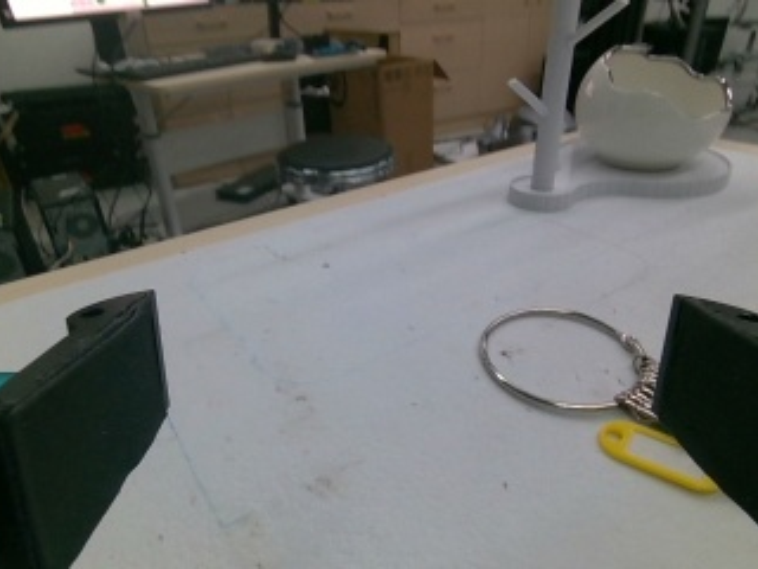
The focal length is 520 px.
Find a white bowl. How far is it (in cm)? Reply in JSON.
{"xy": [652, 110], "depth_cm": 45.2}
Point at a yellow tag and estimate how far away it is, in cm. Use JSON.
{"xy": [617, 432], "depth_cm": 23.3}
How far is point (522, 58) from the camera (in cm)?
309.8
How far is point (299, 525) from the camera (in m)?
0.202
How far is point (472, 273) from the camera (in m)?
0.367
